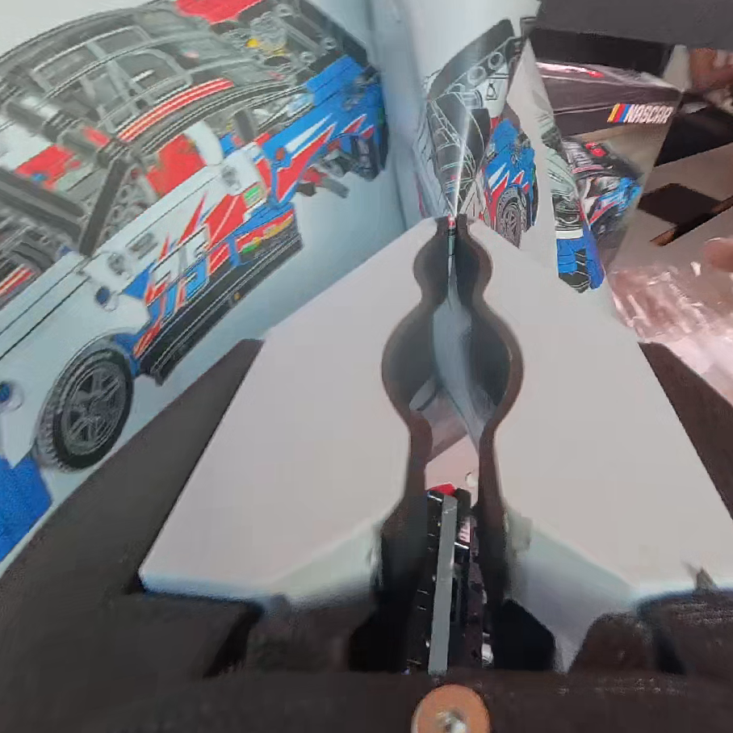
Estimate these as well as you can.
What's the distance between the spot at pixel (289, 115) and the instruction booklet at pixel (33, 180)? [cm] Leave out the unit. 8.3
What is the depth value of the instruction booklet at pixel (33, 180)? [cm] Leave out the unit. 16.1
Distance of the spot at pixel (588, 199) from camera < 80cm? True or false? True
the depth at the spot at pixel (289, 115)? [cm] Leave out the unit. 21.2
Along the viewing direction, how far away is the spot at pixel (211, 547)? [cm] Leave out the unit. 7.3
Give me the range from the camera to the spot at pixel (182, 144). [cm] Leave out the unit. 18.7
